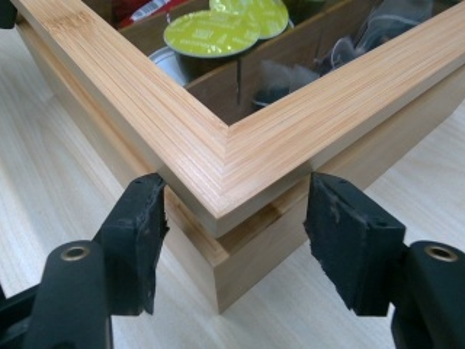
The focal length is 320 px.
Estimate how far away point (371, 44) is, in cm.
19.2
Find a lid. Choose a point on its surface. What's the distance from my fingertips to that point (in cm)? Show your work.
Where the fingertips would meet: at (233, 192), depth ≈ 11.2 cm
Lid: at (208, 34), depth ≈ 17.1 cm
Ahead = object depth - fingertip depth = 17.1 - 11.2 = 5.9 cm
Right of the fingertips ≈ -0.9 cm
Down from the fingertips ≈ -8.2 cm
Straight-line distance = √(ahead² + right² + down²) = √(5.9² + (-0.9)² + (-8.2)²) = 10.1 cm
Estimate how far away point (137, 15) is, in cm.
21.7
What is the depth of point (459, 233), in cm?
18.4
